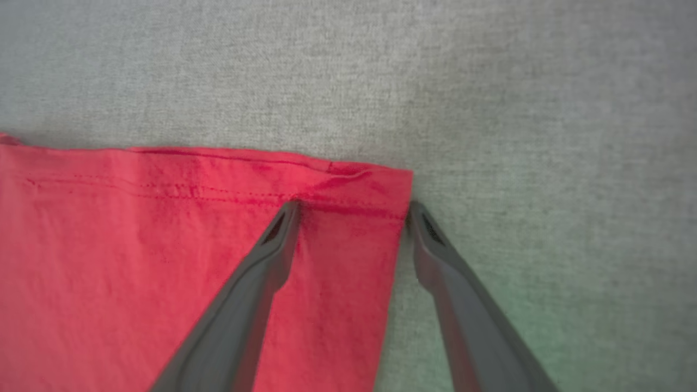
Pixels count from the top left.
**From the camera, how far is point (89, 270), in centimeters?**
13.0 centimeters

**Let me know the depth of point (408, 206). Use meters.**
0.098 meters

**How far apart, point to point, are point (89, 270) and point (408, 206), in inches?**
6.3 inches

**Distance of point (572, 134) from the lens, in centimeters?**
8.8 centimeters

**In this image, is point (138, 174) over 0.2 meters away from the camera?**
No

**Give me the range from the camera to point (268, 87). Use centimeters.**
11.1 centimeters

